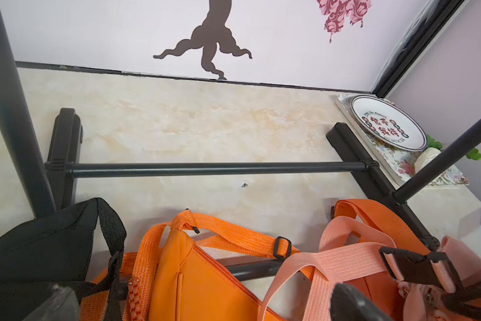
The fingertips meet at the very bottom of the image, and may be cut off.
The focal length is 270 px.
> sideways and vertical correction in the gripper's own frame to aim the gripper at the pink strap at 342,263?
Right 17.8 cm / down 17.9 cm
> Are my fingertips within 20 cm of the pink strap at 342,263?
No
